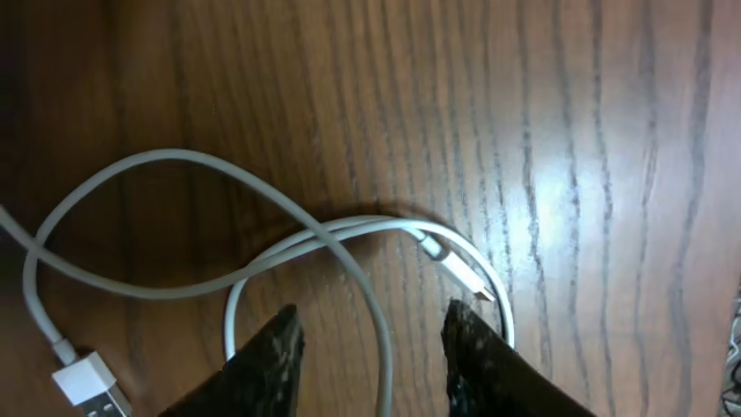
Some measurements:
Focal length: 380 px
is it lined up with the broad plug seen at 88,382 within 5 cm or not No.
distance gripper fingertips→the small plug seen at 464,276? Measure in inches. 1.9 in.
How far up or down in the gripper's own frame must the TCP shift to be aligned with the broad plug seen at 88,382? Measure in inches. Down by 1.4 in.
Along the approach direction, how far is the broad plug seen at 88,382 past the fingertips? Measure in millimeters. 18 mm.
